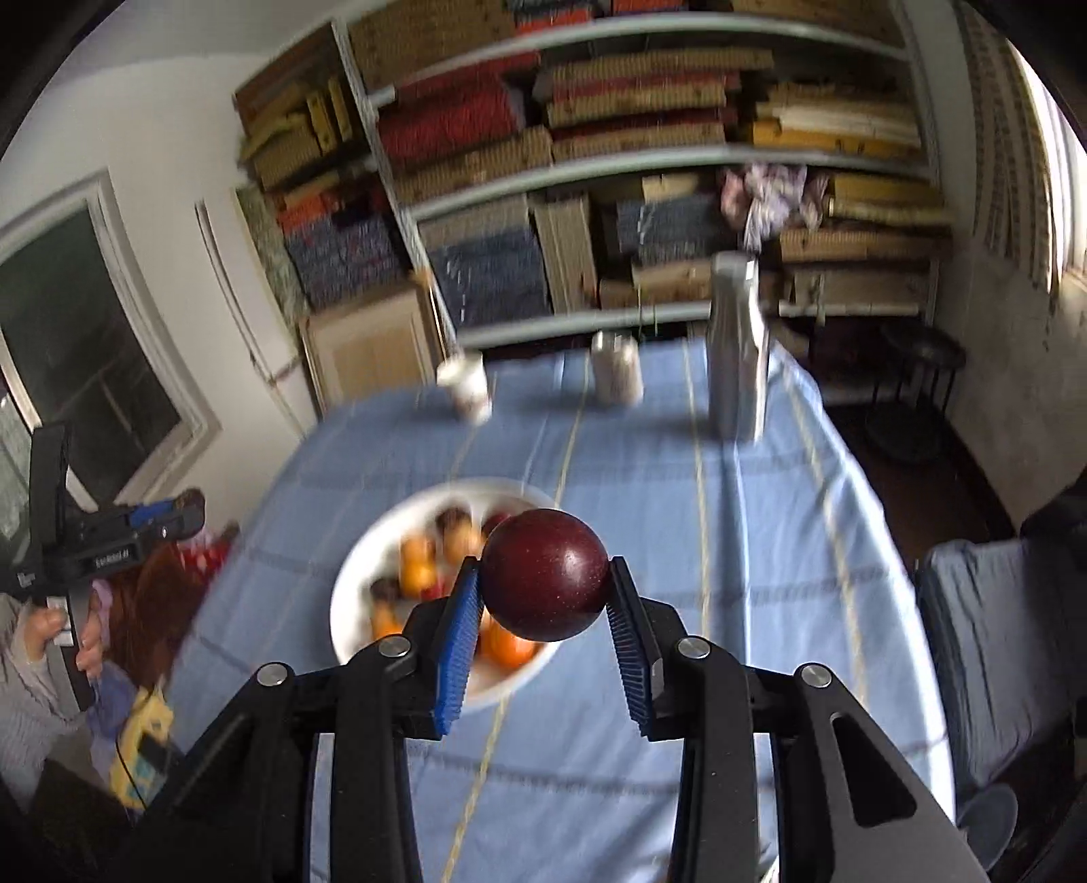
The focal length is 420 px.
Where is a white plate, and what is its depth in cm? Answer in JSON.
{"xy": [375, 556], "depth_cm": 43.2}
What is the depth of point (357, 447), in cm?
66.3
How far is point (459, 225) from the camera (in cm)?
123.8
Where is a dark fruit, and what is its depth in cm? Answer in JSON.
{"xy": [545, 562], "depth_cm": 10.7}
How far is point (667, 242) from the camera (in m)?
1.144
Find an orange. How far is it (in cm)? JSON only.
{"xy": [503, 648], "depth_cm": 29.4}
